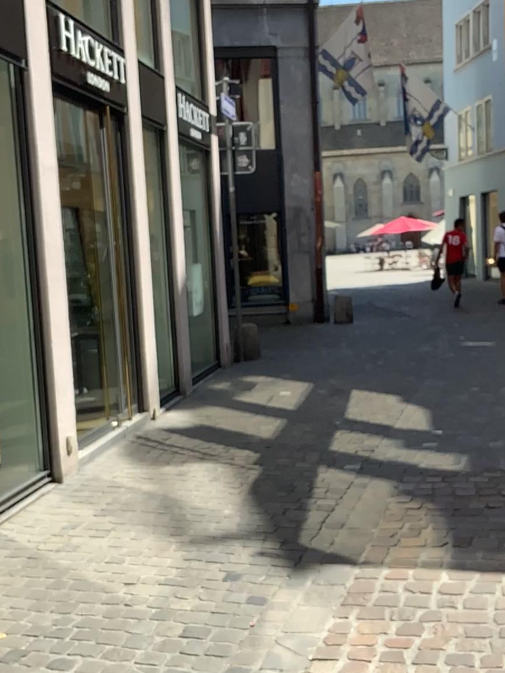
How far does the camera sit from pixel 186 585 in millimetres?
3763

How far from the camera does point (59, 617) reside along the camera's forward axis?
3485mm

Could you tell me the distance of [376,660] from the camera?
2.99m

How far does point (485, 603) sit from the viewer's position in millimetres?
3363

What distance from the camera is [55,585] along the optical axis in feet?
12.5

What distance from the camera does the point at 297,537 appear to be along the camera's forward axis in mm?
4245

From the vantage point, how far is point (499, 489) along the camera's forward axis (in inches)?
184
